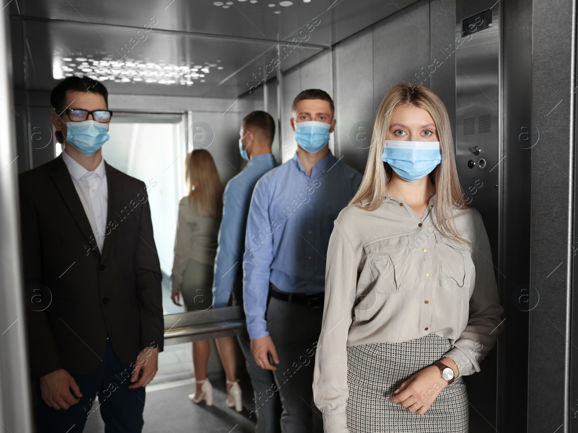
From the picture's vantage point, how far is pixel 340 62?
2.33 meters

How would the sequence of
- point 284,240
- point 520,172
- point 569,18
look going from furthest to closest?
point 284,240 → point 520,172 → point 569,18

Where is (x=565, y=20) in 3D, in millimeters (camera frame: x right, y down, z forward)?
(756, -535, 1282)

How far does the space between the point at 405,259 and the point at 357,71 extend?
1208 millimetres

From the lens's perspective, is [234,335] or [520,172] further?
[234,335]

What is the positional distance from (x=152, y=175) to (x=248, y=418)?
126 centimetres

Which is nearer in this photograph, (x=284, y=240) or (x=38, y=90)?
(x=38, y=90)

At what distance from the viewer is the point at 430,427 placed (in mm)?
1406

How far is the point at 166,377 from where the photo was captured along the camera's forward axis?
6.75 ft

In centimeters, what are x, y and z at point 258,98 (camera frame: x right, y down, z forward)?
(-14, -55, 217)

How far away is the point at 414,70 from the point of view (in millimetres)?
2087

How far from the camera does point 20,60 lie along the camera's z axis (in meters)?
1.71

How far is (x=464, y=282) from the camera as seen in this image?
1442 millimetres

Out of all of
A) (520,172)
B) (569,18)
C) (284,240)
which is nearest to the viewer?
(569,18)

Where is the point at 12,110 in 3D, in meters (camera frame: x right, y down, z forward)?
(-0.52, -0.20, 0.87)

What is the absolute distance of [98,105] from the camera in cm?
184

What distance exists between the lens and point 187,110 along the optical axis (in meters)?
2.03

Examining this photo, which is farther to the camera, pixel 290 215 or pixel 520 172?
pixel 290 215

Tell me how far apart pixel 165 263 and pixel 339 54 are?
4.36ft

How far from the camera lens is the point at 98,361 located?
186 cm

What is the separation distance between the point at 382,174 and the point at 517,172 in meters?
0.61

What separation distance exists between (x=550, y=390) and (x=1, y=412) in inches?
54.7

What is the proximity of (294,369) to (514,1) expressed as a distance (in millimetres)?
1769
